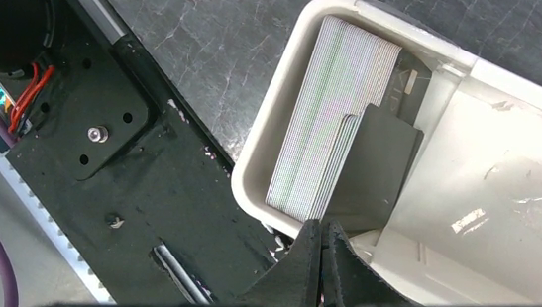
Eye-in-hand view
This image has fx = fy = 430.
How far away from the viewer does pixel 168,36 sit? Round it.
26 cm
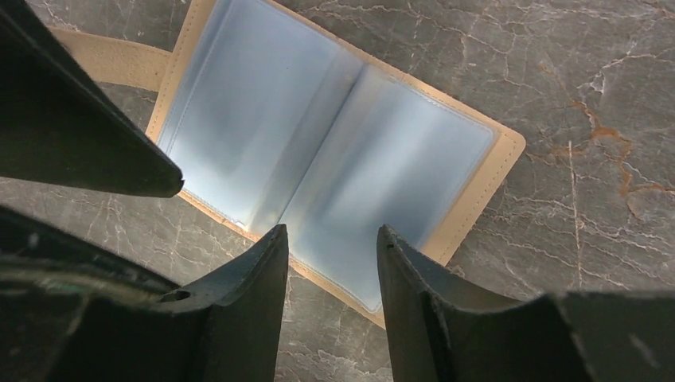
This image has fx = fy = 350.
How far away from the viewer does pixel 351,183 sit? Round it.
16 cm
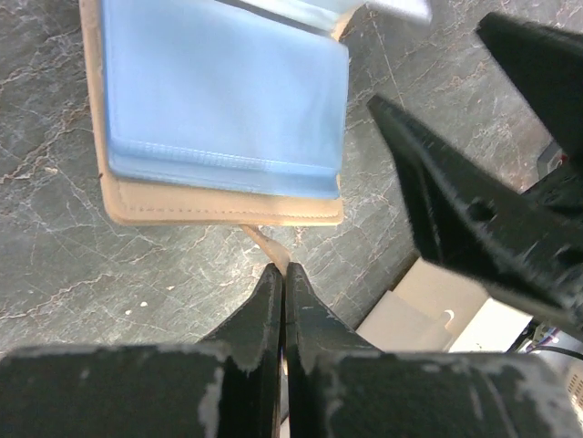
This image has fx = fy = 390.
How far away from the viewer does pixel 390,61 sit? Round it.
20 cm
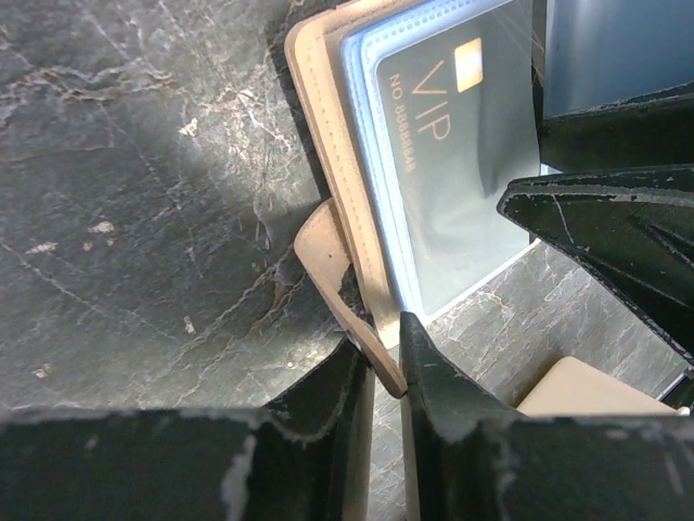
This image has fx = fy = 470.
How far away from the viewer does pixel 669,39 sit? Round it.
13 cm
